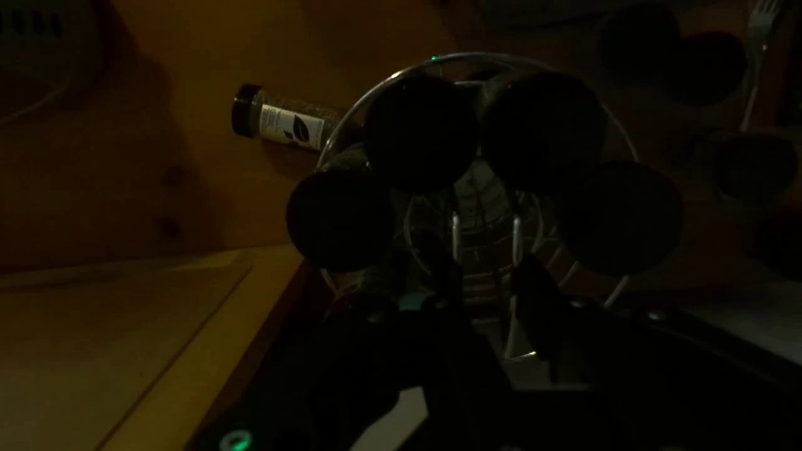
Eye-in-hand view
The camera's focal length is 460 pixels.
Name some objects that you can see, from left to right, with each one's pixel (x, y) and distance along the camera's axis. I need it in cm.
1. spice jar: [255, 113], 37.4 cm
2. silver fork: [760, 19], 35.3 cm

